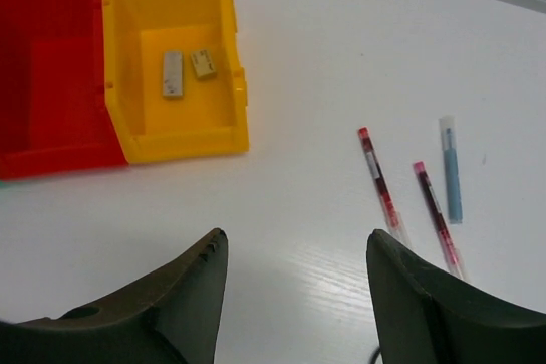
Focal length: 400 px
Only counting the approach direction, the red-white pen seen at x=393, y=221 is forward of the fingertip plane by 15 centimetres.
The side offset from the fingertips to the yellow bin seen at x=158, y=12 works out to 15 centimetres to the left.
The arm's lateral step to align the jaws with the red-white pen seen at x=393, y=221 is 10 centimetres to the right.
